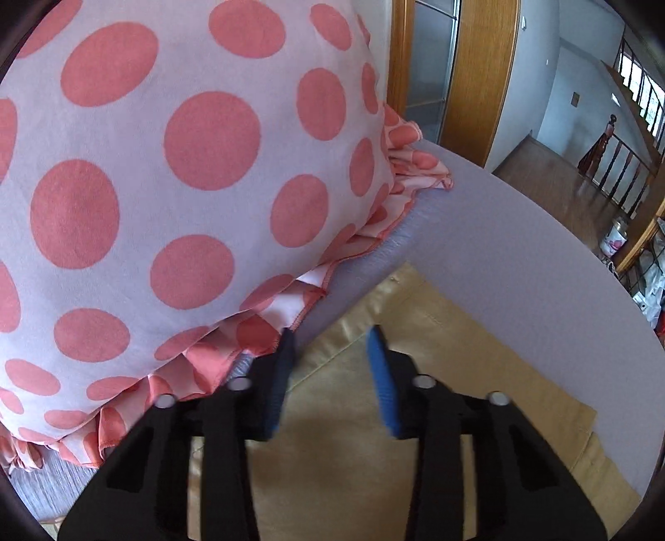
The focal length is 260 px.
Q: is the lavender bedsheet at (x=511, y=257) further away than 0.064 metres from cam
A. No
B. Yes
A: B
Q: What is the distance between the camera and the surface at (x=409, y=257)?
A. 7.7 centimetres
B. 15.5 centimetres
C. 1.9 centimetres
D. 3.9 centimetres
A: B
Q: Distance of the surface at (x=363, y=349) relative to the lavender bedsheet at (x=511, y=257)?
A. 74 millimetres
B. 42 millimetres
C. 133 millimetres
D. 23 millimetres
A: C
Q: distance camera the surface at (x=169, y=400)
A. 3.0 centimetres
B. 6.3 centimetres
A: B
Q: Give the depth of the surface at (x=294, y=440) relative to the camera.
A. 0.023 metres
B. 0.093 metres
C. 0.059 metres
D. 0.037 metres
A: B
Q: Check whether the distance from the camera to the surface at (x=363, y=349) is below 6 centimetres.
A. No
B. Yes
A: A
